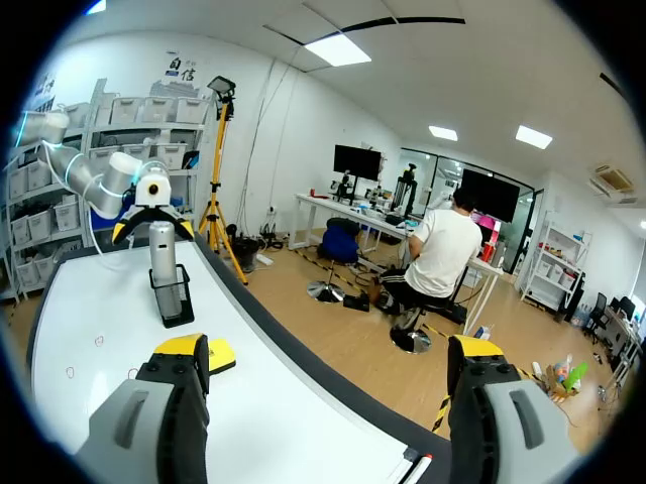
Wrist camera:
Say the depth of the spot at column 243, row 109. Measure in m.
about 2.12 metres
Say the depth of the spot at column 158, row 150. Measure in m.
about 1.24 metres
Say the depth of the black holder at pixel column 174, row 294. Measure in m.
about 0.30 metres
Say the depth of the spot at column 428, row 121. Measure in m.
about 3.44 metres
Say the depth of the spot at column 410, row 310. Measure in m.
about 1.57 metres
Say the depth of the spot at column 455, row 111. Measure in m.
about 2.54 metres
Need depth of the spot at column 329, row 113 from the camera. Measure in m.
about 3.17 metres
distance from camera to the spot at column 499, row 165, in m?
about 3.74 metres
